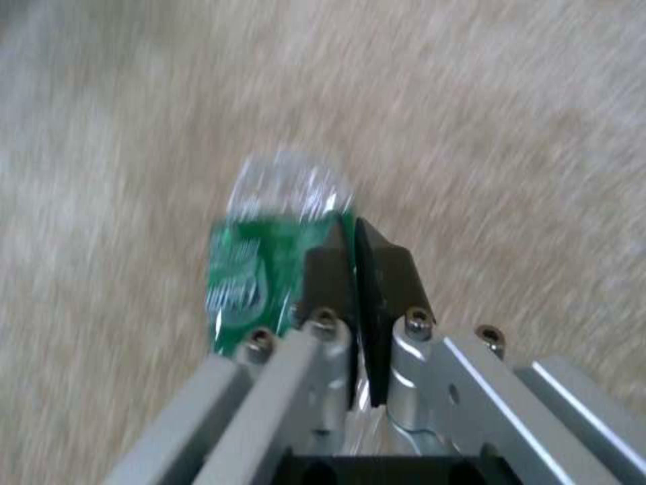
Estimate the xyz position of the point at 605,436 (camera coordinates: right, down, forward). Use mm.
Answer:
(53, 27, 61)

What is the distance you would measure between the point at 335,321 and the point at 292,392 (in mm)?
28

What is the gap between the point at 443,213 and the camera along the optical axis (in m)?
0.205

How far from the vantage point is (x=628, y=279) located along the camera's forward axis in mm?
189

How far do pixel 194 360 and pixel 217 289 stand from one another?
33mm

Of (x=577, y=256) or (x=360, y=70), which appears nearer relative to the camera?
(x=577, y=256)

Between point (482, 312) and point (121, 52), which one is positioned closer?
point (482, 312)

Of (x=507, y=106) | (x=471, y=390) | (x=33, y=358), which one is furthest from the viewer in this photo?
(x=507, y=106)

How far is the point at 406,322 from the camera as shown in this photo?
0.306 feet

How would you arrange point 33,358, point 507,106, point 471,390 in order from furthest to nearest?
point 507,106 → point 33,358 → point 471,390

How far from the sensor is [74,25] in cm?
29.2

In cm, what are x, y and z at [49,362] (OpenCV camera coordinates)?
(-15.5, 5.0, 18.3)

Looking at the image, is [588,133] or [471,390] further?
[588,133]

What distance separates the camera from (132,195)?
0.222 meters

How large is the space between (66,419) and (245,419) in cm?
17.3

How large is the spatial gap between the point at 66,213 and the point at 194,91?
0.362 ft

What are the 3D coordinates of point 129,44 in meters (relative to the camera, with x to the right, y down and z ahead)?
(-0.167, -0.128, 0.279)

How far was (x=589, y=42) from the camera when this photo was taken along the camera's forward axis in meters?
0.250

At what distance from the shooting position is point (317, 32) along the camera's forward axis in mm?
271

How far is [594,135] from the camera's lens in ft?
0.730

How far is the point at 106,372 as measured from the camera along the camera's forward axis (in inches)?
7.12

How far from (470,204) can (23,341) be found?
0.905 feet

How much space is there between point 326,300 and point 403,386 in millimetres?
29
